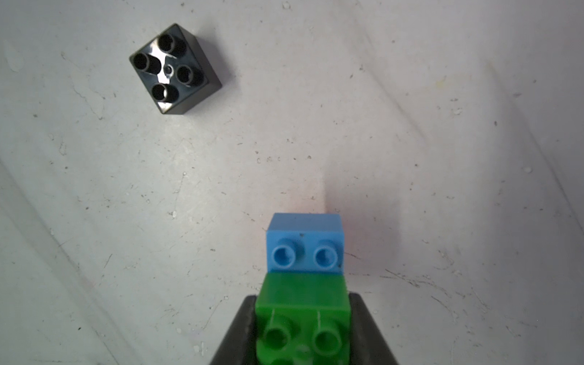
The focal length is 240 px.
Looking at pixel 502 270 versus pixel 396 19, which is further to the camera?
pixel 502 270

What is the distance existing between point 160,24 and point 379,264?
0.630ft

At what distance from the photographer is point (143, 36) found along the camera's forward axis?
142 millimetres

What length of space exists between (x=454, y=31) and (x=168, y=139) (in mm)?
176

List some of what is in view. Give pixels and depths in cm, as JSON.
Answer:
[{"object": "green brick", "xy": [303, 315], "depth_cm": 7.6}]

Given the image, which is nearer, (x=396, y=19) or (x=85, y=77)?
(x=396, y=19)

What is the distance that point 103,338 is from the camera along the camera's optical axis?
0.194m

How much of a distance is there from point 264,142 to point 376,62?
0.256 feet

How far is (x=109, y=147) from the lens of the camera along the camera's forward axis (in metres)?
0.159

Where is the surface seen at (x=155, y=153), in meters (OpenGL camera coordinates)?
(-0.087, 0.017, -0.157)

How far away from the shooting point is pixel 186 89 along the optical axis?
0.128 metres

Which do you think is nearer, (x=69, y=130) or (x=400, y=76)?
(x=400, y=76)

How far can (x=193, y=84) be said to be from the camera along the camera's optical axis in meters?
0.126

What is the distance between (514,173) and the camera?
14.1cm

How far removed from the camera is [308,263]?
0.305 feet

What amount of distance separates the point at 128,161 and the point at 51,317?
134 millimetres

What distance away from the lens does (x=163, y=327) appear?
0.187 m

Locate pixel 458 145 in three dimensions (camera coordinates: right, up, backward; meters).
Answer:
(0.099, 0.021, -0.140)
